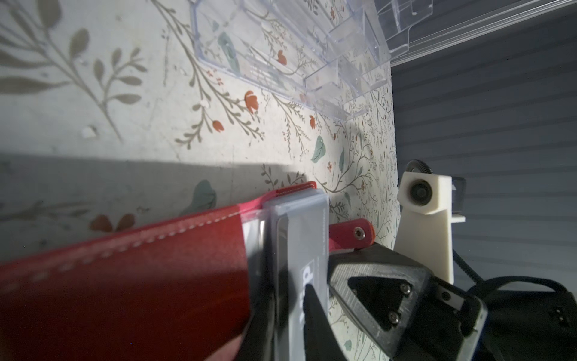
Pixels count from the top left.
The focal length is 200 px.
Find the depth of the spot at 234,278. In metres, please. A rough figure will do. Around 0.09m
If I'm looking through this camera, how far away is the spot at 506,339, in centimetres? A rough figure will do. Around 15cm
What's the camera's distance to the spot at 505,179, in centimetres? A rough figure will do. Around 55cm
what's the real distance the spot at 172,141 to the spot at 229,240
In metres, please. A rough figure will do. Around 0.04m
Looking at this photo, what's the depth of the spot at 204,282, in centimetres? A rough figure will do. Around 8cm
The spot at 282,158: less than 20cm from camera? Yes
